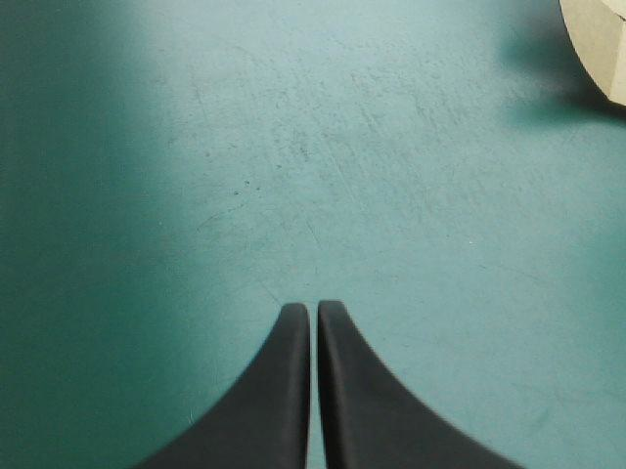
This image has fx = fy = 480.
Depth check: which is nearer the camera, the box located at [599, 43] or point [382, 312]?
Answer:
point [382, 312]
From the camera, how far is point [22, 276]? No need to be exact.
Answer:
Close to 29 cm.
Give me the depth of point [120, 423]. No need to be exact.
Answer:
Roughly 25 cm.
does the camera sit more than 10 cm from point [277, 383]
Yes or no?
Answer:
No.
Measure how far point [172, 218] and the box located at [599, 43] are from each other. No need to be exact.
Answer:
Just about 37 cm.
